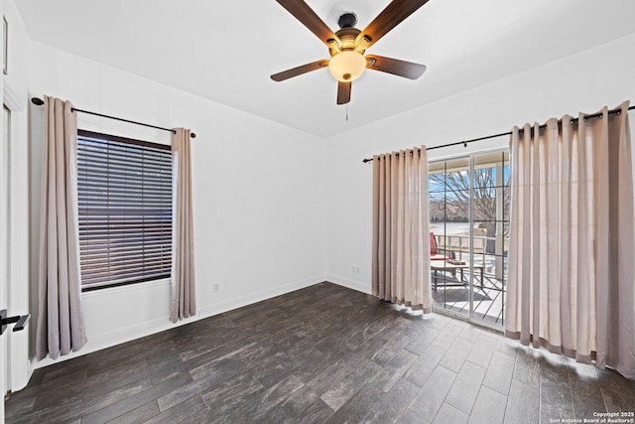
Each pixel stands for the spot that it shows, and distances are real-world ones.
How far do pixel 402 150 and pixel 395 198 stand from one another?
0.64m

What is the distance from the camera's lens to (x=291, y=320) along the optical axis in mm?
3031

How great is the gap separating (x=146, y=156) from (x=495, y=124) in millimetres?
3780

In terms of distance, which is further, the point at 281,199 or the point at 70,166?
the point at 281,199

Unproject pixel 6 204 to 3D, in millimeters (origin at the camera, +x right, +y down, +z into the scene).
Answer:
(-2266, -58, 1841)

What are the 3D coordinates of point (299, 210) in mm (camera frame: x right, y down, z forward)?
(-308, -33, 4234)

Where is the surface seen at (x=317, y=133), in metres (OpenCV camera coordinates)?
(0.01, -1.37, 4.41)

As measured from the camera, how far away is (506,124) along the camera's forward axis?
2.64 m

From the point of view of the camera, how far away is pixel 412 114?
11.2 feet

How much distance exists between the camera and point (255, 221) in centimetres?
365

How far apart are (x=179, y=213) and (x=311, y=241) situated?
2.23 metres

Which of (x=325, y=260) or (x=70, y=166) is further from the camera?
(x=325, y=260)

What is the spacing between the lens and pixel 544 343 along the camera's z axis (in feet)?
7.70

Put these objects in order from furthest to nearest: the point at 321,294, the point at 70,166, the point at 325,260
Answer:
the point at 325,260, the point at 321,294, the point at 70,166

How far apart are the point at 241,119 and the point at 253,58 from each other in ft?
4.11

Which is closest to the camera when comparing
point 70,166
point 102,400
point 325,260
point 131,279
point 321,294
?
point 102,400

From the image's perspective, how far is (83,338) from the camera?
7.36 ft

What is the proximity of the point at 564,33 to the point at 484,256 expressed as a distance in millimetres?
2148

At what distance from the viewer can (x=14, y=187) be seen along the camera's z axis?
6.13 feet

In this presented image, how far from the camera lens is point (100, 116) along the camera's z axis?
2430mm

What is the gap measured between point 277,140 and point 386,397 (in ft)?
11.2

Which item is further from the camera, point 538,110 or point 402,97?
point 402,97

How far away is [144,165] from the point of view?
8.94 ft
